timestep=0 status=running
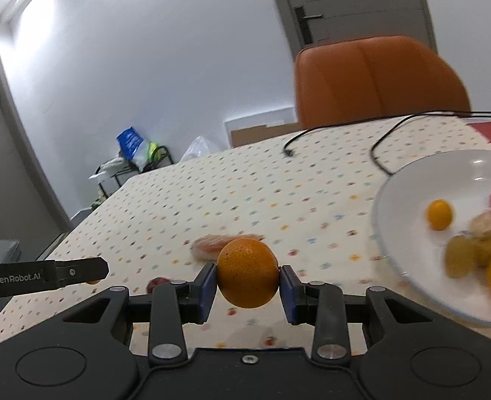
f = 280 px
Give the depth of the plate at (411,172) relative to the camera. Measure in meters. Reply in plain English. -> About 0.232 m.
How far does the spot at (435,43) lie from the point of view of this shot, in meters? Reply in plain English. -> Somewhere near 1.197 m.
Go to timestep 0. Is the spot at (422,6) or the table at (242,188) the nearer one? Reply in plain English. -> The table at (242,188), I think.
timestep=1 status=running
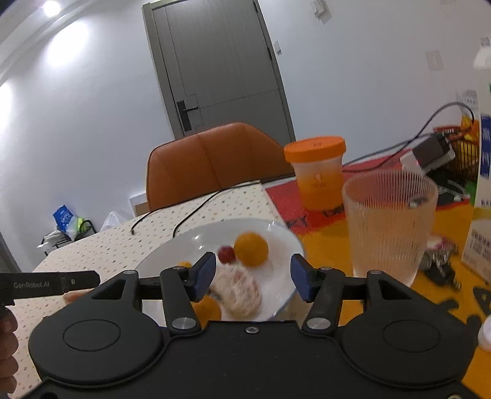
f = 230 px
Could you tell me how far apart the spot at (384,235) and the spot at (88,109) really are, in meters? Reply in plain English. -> I get 2.059 m.
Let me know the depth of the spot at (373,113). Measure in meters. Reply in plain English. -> Somewhere near 0.760 m.
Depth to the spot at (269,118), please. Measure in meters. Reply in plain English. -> Its depth is about 1.687 m.
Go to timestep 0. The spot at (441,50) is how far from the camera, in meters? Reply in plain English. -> Around 1.158 m.
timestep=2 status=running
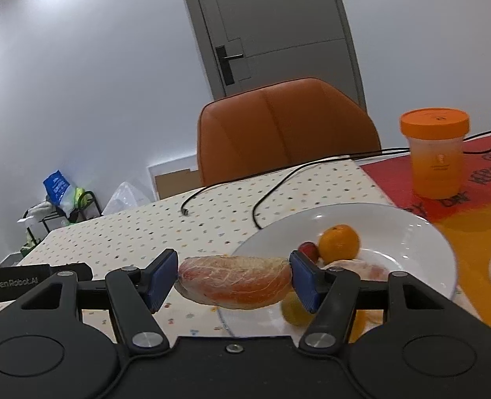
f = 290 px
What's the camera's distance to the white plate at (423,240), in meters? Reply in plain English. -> It's 0.240 m away.
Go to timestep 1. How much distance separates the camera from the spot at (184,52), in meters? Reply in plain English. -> That's 1.407 m.
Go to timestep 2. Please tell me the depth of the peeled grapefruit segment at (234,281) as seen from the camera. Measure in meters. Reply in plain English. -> Close to 0.120 m.
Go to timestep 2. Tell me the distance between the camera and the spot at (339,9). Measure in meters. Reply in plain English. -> Its depth is about 1.428 m.
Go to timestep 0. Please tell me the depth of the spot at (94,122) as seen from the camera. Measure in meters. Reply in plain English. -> 2.030 m, roughly.
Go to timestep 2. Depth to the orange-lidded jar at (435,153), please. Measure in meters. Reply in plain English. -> I'd say 0.318 m.
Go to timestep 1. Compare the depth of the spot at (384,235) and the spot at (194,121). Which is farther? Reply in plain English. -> Farther: the spot at (194,121)
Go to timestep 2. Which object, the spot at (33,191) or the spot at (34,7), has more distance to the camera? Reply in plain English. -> The spot at (33,191).
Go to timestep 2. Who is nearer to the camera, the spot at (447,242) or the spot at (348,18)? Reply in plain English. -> Pretty sure it's the spot at (447,242).
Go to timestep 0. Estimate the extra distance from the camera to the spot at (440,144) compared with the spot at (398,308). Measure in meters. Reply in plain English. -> By about 0.255 m.
